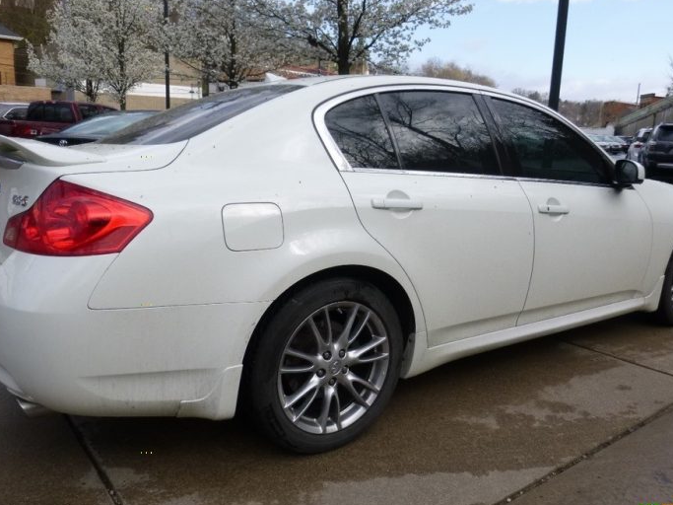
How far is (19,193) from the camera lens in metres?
2.43

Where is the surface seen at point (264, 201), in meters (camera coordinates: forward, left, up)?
(2.38, 0.27, 0.19)

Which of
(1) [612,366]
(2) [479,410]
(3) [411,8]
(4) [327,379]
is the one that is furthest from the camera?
(3) [411,8]

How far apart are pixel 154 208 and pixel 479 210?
5.12 feet

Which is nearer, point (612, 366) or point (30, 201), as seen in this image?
point (30, 201)

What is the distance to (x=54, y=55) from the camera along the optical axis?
118 feet

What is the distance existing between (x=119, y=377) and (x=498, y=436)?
67.4 inches

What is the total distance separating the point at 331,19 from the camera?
1367 cm

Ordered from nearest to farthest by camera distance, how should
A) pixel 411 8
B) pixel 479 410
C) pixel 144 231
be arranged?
pixel 144 231, pixel 479 410, pixel 411 8

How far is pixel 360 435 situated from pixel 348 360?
1.31 feet

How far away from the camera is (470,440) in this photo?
2.86 meters

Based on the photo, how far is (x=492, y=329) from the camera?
324cm

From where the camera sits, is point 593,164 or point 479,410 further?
point 593,164

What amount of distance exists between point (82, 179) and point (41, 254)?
0.98 feet

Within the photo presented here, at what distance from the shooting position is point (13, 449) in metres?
2.68

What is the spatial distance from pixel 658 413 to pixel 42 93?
50055 mm

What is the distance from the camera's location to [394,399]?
3.29m

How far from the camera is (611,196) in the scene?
3.77m

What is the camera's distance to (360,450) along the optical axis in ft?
9.03

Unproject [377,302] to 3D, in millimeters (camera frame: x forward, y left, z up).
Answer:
(2692, -178, -214)

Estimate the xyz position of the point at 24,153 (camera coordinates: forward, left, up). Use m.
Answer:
(2.34, 1.16, 0.37)

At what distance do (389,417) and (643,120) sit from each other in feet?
189
